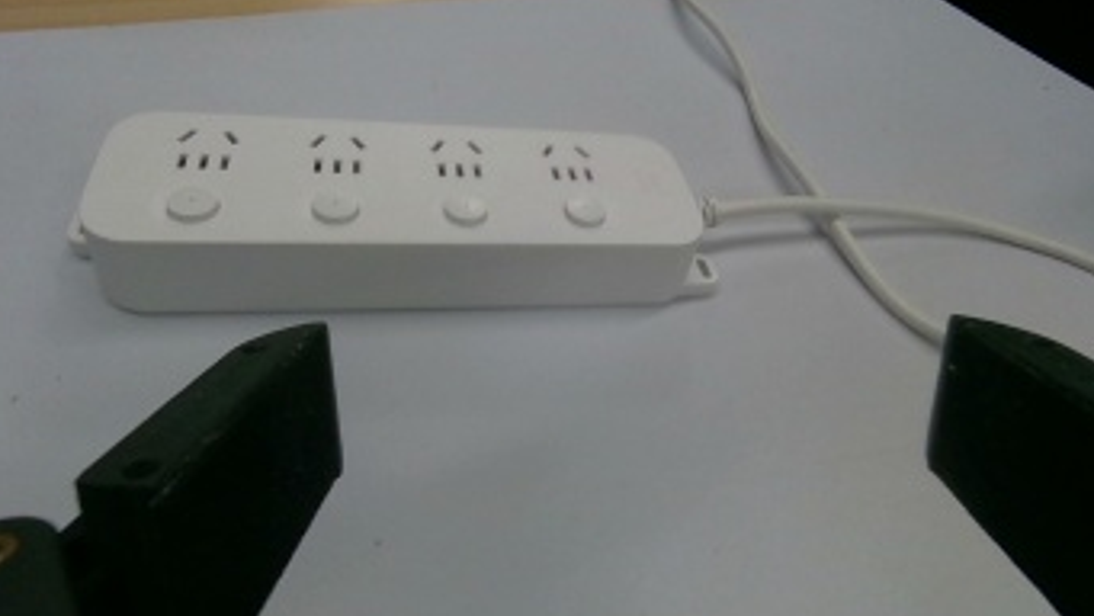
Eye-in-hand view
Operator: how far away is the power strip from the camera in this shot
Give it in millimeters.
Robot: About 222 mm.
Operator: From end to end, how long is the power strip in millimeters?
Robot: Looks like 199 mm.
